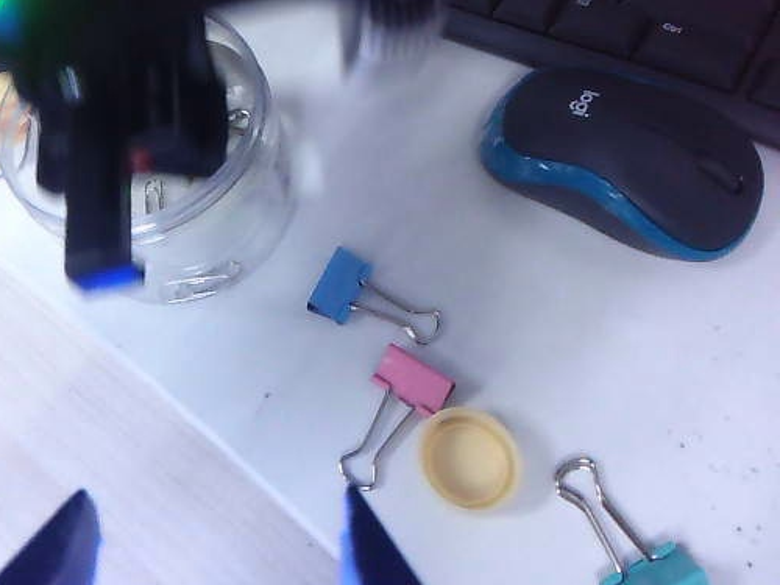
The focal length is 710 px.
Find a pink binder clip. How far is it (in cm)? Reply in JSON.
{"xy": [409, 381], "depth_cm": 24.7}
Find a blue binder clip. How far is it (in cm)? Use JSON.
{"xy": [336, 287], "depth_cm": 26.7}
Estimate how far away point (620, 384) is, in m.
0.24
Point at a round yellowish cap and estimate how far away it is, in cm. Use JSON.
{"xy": [468, 459], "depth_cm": 23.6}
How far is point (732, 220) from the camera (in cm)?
24.3
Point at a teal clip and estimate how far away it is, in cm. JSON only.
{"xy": [654, 574], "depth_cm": 21.0}
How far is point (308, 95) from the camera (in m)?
0.32
